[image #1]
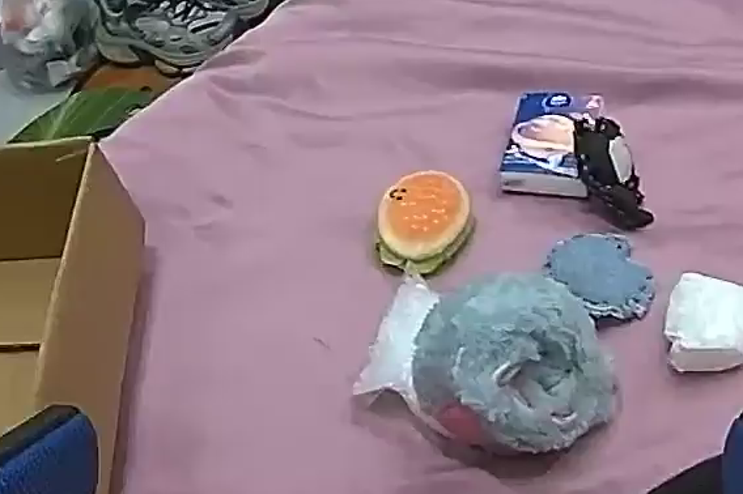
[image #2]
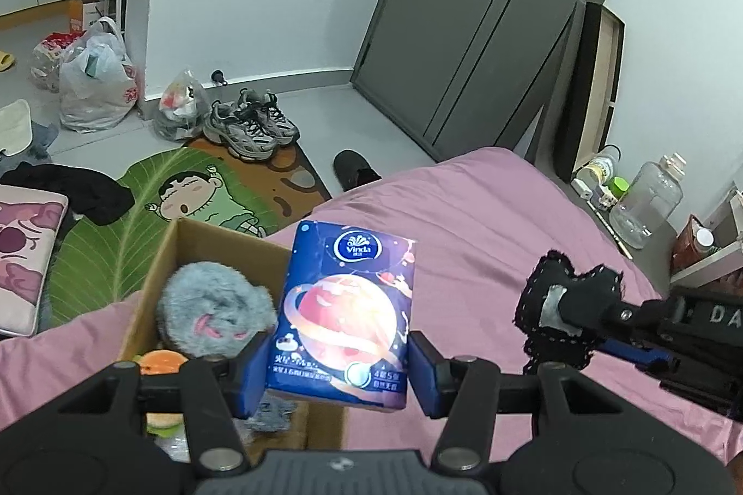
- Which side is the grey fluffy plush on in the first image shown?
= right
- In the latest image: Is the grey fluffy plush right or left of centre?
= left
